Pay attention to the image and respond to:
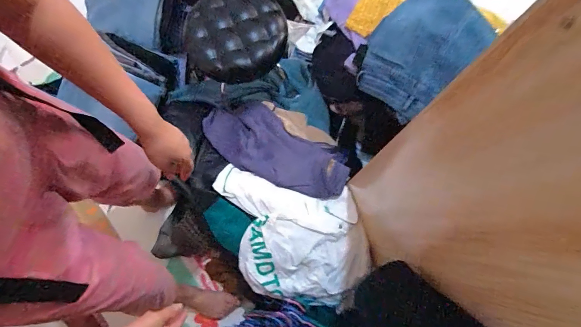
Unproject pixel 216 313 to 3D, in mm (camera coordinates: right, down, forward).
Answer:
(-239, 489, 1042)

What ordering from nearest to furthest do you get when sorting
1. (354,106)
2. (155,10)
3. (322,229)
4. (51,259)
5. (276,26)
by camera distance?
(51,259), (322,229), (276,26), (354,106), (155,10)

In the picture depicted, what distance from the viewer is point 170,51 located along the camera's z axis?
46.05 inches

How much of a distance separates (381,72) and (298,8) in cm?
55.7

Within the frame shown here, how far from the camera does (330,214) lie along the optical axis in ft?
2.779

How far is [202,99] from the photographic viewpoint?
118.2cm

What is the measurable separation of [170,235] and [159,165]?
64.8 centimetres

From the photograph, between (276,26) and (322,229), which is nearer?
(322,229)

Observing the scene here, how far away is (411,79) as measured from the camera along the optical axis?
867mm

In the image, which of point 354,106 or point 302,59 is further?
point 302,59

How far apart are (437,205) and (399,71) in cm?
38.6

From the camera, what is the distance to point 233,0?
999 millimetres

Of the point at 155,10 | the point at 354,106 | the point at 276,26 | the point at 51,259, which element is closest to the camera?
the point at 51,259

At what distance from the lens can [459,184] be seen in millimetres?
731

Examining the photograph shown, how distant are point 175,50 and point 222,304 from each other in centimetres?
90.0

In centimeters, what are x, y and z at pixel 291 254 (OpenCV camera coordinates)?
(0.3, 23.6, 82.9)

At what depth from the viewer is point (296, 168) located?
896 millimetres

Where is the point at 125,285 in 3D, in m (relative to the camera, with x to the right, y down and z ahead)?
(-0.304, 0.226, 0.596)

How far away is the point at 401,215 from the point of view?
81.6 cm

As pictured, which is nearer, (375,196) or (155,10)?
(375,196)

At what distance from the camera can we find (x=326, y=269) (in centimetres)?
83.1

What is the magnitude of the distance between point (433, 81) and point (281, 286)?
26.84 inches

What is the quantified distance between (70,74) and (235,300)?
84.9 cm
